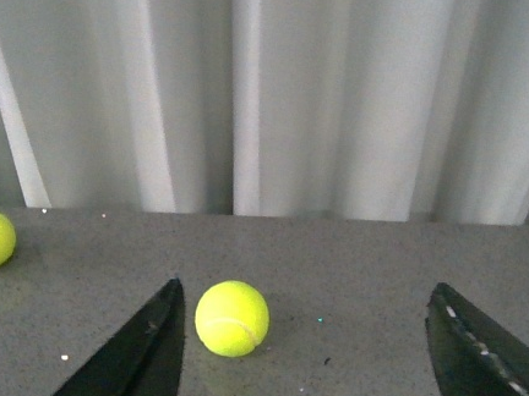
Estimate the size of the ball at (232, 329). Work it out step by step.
Real size ~ 6.5 cm
Edges: (232, 281), (232, 356)
Size in the image = 356 - 281 = 75 px
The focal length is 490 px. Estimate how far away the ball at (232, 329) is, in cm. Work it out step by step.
Distance from the camera = focal length * real size / size in the image = 490 * 6.5 / 75 = 42.5 cm
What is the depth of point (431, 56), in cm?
52.3
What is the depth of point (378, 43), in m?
0.533
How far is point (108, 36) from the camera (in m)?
0.542
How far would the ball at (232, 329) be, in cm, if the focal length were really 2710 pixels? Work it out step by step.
Distance from the camera = focal length * real size / size in the image = 2710 * 6.5 / 75 = 234.9 cm
